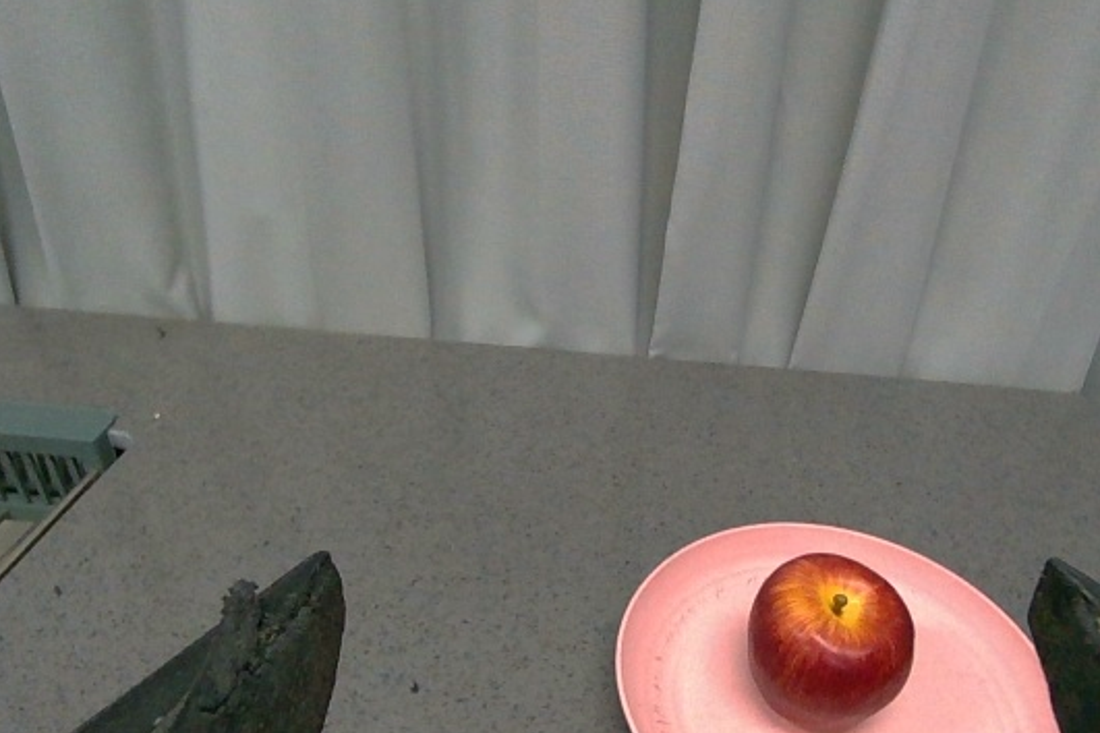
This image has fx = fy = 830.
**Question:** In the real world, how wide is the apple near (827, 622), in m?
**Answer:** 0.077

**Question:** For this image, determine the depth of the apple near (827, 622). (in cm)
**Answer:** 38.4

